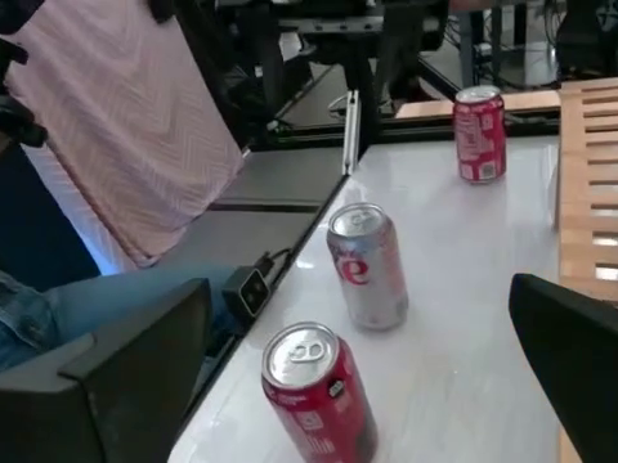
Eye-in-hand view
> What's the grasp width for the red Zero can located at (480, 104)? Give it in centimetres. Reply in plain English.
The real width of the red Zero can located at (480, 104) is roughly 6.2 centimetres.
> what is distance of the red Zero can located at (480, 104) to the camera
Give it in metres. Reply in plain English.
Relative to the camera, the red Zero can located at (480, 104) sits at a depth of 0.526 metres.
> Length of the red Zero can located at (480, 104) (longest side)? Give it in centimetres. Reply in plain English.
The object referred to as the red Zero can located at (480, 104) is roughly 12.7 centimetres long.
